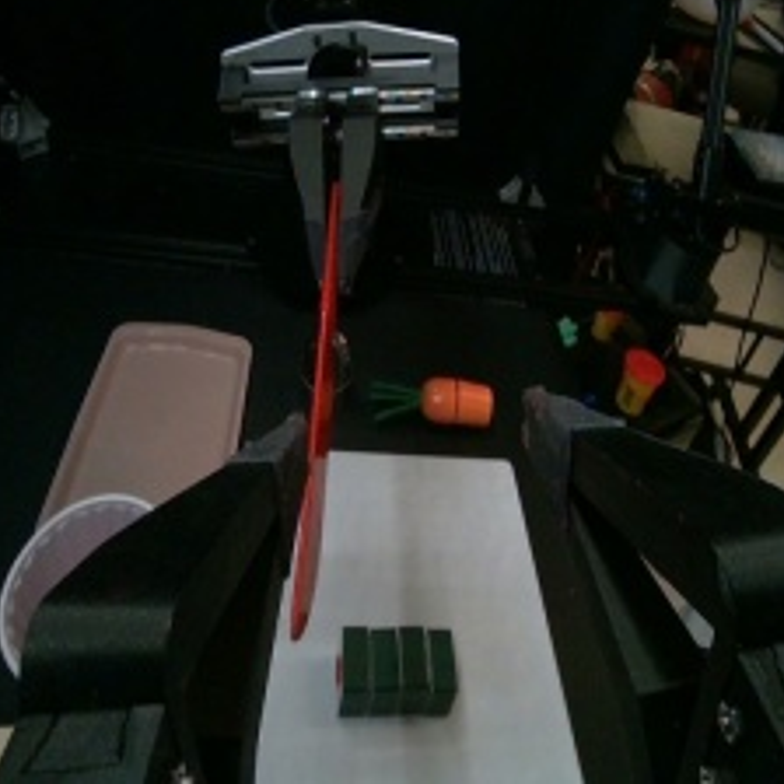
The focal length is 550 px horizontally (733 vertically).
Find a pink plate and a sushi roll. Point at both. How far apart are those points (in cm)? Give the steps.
Pink plate: pixel (155, 435), depth ≈ 50.9 cm
Sushi roll: pixel (397, 666), depth ≈ 40.0 cm
Difference across the image ≈ 25.3 cm
Depth difference = 50.9 − 40.0 = 10.9 cm
Distance = √(difference across the image² + depth difference²) = √(25.3² + 10.9²) = 27.5 cm
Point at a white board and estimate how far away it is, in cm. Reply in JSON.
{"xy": [446, 537], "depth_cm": 51.5}
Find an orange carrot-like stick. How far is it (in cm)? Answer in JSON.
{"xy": [446, 400], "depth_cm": 57.0}
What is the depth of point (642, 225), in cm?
76.2
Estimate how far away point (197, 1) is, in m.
0.64
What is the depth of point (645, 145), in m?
0.91
